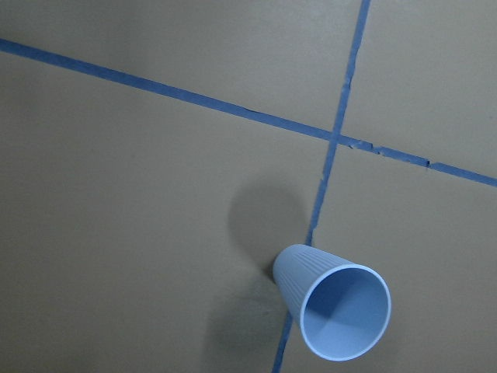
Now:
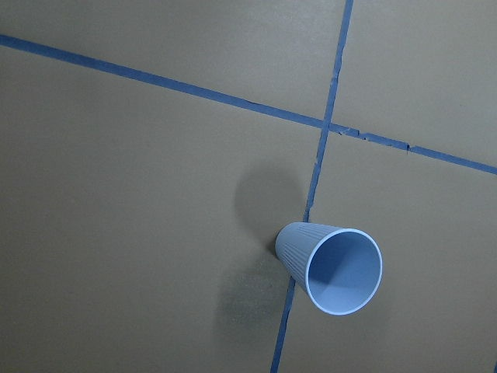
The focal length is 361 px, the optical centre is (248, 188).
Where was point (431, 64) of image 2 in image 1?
[458, 70]
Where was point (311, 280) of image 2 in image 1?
[309, 314]
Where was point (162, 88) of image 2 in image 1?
[150, 93]
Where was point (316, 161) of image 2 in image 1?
[322, 177]
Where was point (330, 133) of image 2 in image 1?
[339, 146]
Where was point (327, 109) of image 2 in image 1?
[336, 120]
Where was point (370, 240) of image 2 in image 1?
[377, 277]
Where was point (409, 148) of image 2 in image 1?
[429, 165]
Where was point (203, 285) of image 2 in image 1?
[190, 311]
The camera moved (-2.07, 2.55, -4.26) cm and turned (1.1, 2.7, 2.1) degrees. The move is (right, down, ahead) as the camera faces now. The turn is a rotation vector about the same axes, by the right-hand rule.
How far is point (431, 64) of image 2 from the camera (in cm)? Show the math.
Same point in image 1: (458, 70)
Lens distortion: small
Corrected for the turn = (458, 70) rotated by (-1.1, -2.7, -2.1) degrees = (430, 73)
Disparity in y = 73 − 64 = 9 px, too small to triangulate
Estimated depth ≈ 47.7 cm
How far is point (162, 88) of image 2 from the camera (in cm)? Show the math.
Same point in image 1: (150, 93)
Lens distortion: small
Corrected for the turn = (150, 93) rotated by (-1.1, -2.7, -2.1) degrees = (129, 103)
Disparity in x = 129 − 162 = -33 px
Pixels from centre = 129 − 248 = -119 px
Depth = (focal length × move right − pixels from centre × move ahead) ÷ disparity = (361 × (-2.07) − (-119) × (-4.26)) ÷ (-33) = (-747.27 − 506.94) ÷ (-33) = -1254.21 ÷ (-33) = 38.0 cm
